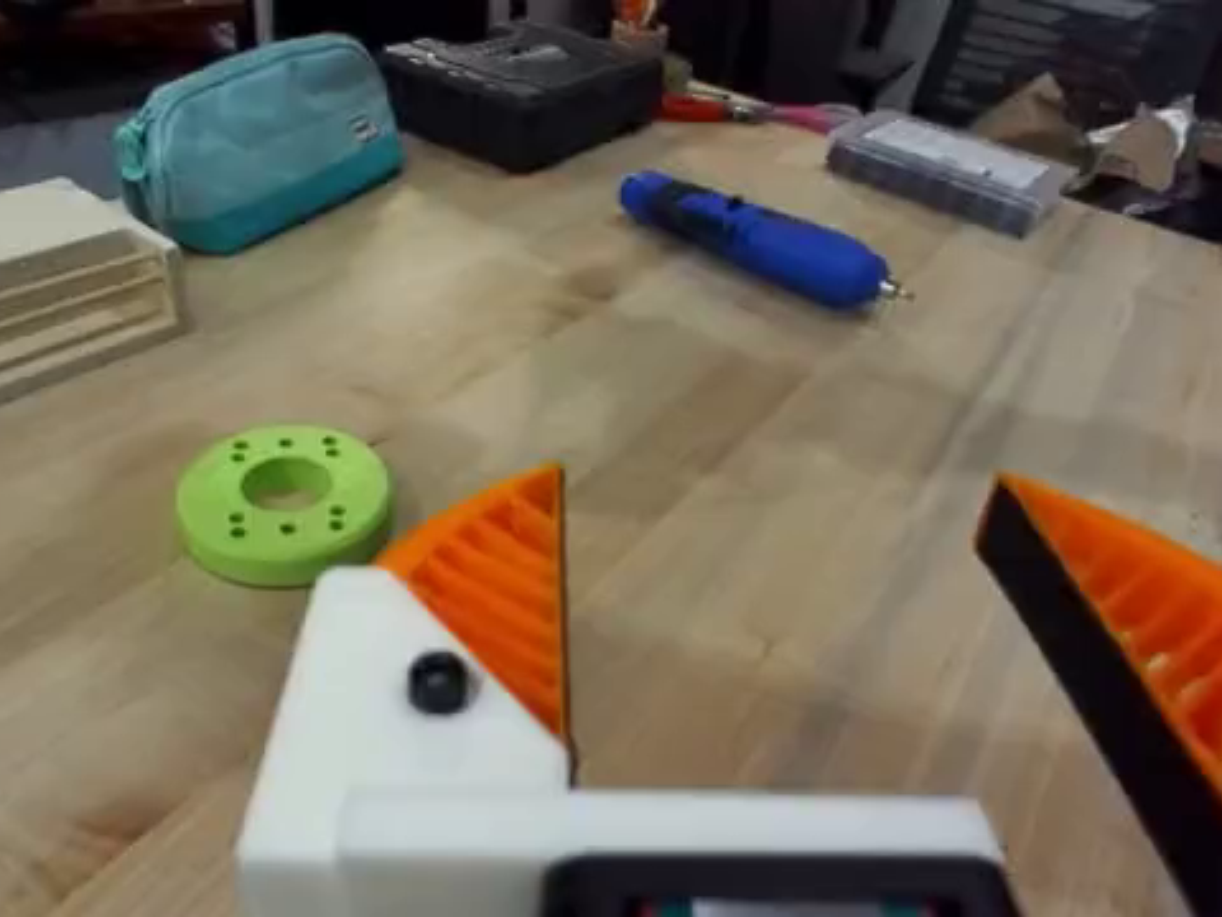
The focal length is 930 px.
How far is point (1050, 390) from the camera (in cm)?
57.9
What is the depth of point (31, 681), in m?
0.327
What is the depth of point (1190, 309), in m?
0.705
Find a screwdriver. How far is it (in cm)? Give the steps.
Position in the image: (754, 240)
Edge pixels: (622, 178), (896, 297)
Apparent size = √((896 - 622)² + (297 - 178)²) = 299 px
Physical size ≈ 21.5 cm
Depth = focal length × physical size / apparent size = 930 × 21.5 / 299 = 66.9 cm
